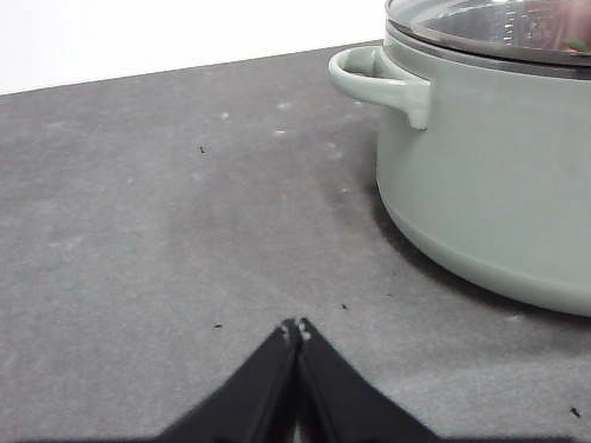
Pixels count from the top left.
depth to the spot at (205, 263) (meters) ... 0.360
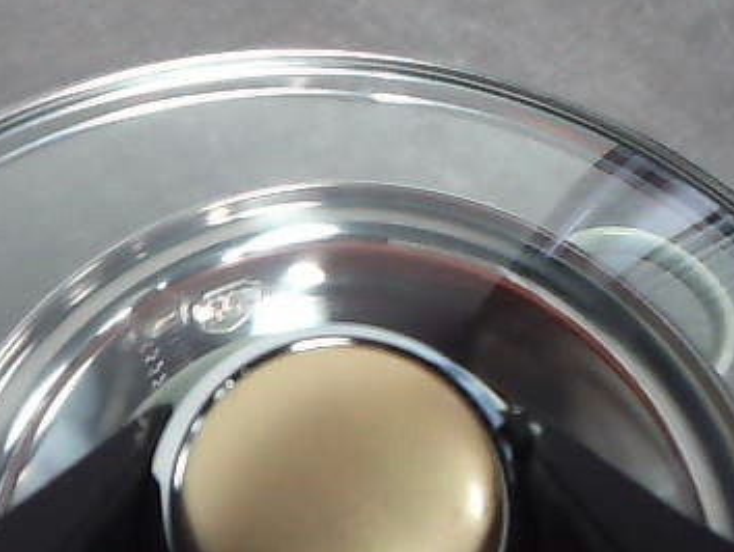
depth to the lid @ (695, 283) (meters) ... 0.188
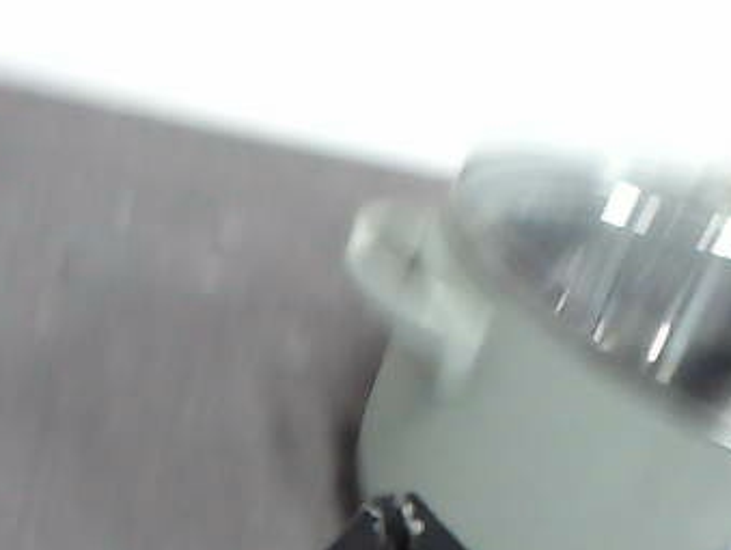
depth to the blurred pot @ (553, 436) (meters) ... 0.289
